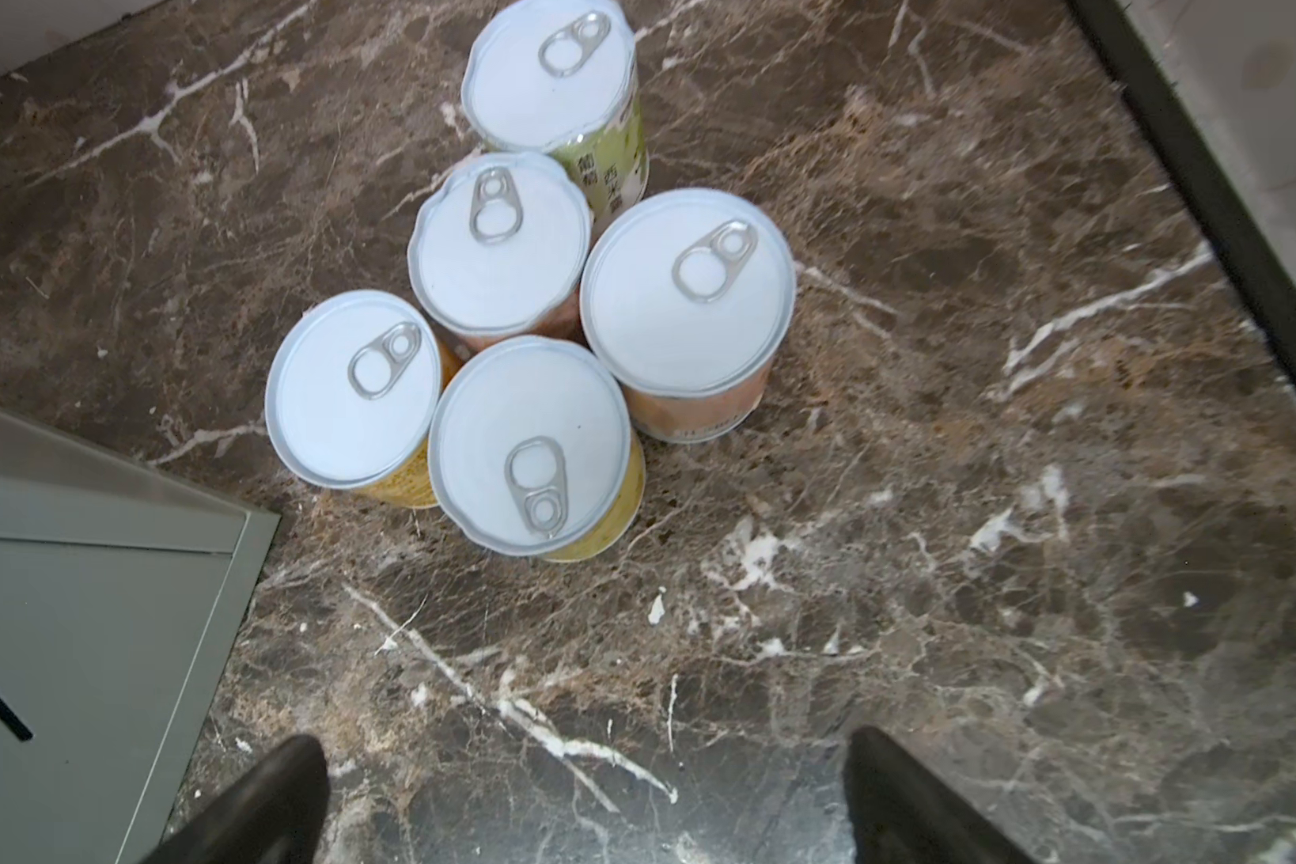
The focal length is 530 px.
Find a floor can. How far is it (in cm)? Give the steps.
Pixel: (361, 370)
Endpoints: (344, 489), (375, 290)
Size in pixels = sqrt((375 - 344)^2 + (489 - 290)^2) = 201 px
Real size ≈ 7.7 cm
Depth = focal length * real size / size in pixels = 530 * 7.7 / 201 = 20.3 cm
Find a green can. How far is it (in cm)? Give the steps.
Pixel: (551, 77)
Endpoints: (532, 150), (630, 29)
Size in pixels = sqrt((630 - 532)^2 + (150 - 29)^2) = 156 px
Real size ≈ 6.1 cm
Depth = focal length * real size / size in pixels = 530 * 6.1 / 156 = 20.7 cm
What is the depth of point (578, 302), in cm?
21.5
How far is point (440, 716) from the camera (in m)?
0.236
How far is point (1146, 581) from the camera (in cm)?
19.7
